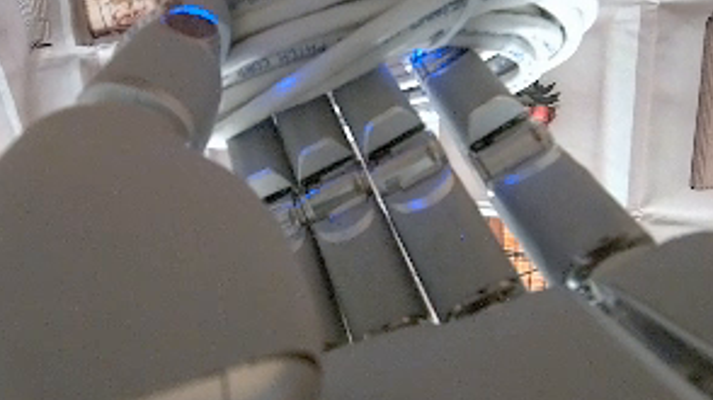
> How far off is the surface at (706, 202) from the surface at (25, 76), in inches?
Somewhere around 35.5 inches.
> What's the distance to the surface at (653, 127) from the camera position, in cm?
Somewhere near 60.4 centimeters.
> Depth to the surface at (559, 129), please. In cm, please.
Its depth is about 61.2 centimeters.
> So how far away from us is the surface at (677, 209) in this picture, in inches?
The surface at (677, 209) sits about 24.6 inches away.
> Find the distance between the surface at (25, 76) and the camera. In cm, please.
That's 77.5 centimeters.
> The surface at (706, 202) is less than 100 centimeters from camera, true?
Yes
